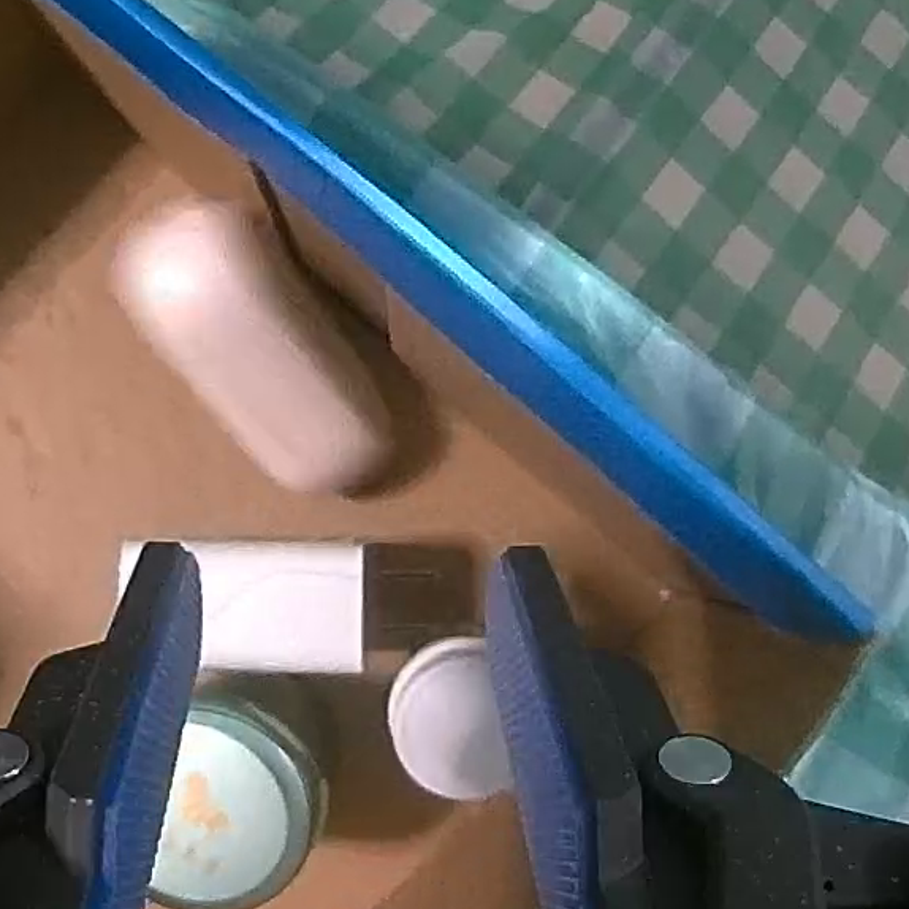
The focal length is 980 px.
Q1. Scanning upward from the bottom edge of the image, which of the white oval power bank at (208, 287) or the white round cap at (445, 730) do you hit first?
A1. the white round cap

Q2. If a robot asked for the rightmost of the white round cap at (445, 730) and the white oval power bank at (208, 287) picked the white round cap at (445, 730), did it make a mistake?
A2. no

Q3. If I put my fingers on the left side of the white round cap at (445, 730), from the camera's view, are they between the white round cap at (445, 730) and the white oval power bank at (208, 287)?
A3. yes

